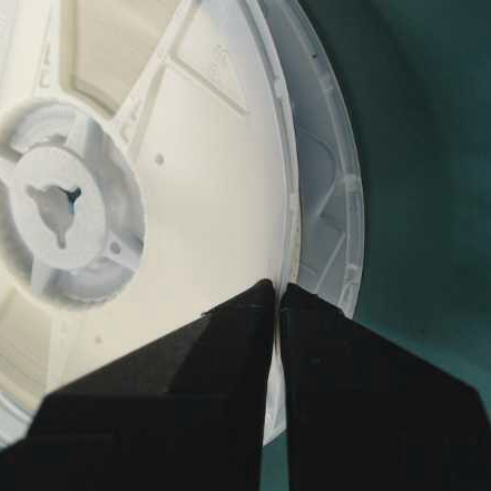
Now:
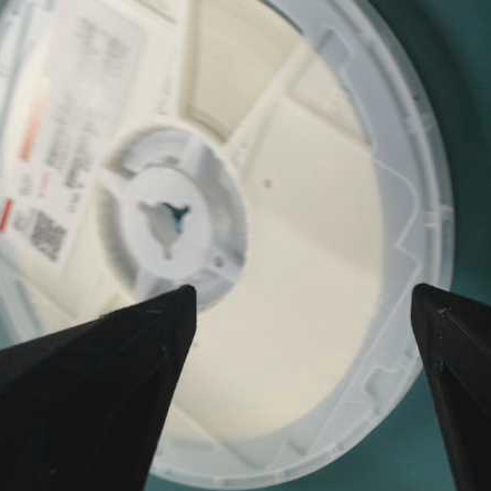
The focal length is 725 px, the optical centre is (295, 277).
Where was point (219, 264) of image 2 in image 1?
[117, 251]
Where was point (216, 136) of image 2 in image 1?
[102, 109]
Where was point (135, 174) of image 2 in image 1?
[21, 155]
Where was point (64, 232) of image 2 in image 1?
out of view
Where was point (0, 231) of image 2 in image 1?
out of view
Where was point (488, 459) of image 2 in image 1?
on the gripper
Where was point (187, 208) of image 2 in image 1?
[79, 191]
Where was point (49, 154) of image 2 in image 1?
out of view
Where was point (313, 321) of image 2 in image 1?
hidden
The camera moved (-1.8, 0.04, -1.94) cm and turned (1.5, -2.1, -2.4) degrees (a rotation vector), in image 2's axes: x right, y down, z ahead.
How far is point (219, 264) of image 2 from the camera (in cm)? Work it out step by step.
Same point in image 1: (117, 251)
Lens distortion: small
Without the rotation = (117, 251) rotated by (-1.5, 2.1, 2.4) degrees = (146, 263)
Shift in x = 146 − 219 = -73 px
Pixels from centre = 146 − 295 = -149 px
Depth = (focal length × move right − pixels from centre × move ahead) ÷ shift = (725 × (-1.8) − (-149) × (-1.94)) ÷ (-73) = (-1305 − 289.06) ÷ (-73) = -1594.06 ÷ (-73) = 21.8 cm
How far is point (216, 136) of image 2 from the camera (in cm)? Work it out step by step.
Same point in image 1: (102, 109)
Lens distortion: small
Without the rotation = (102, 109) rotated by (-1.5, 2.1, 2.4) degrees = (138, 123)
Shift in x = 138 − 216 = -78 px
Pixels from centre = 138 − 295 = -157 px
Depth = (focal length × move right − pixels from centre × move ahead) ÷ shift = (725 × (-1.8) − (-157) × (-1.94)) ÷ (-78) = (-1305 − 304.58) ÷ (-78) = -1609.58 ÷ (-78) = 20.6 cm
